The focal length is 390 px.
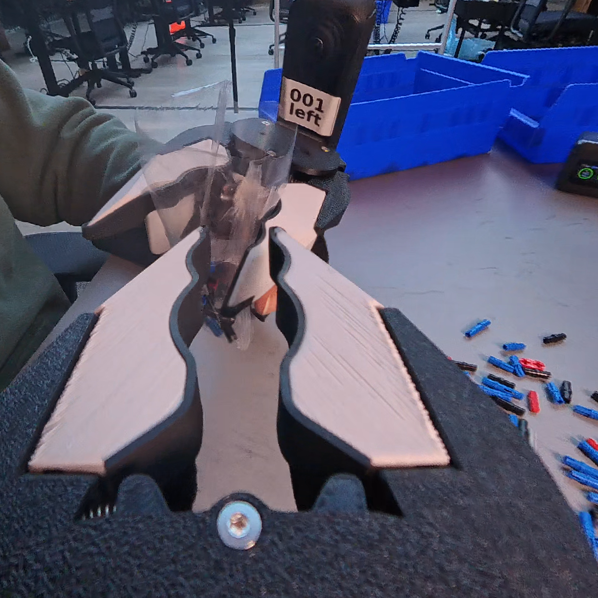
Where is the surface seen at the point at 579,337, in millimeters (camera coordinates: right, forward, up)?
(206, 337, -26)

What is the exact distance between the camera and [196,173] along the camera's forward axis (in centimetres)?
14.3

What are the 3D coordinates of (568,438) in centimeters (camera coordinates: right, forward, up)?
(15.7, 27.2, -8.2)

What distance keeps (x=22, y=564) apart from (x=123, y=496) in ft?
0.045

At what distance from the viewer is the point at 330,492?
0.062 meters

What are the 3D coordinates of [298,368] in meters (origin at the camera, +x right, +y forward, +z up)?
(-0.001, 0.082, -0.014)

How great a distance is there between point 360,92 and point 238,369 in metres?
0.557

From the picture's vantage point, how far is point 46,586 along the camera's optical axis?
0.146ft

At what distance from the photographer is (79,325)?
8.4 centimetres

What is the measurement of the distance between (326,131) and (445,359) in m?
0.204

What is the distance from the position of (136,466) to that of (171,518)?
0.57 inches

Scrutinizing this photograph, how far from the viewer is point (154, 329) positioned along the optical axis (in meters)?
0.086

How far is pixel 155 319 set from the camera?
8.8cm

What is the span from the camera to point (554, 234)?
448mm

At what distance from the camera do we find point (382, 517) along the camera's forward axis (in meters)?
0.057

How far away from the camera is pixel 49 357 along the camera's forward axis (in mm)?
76
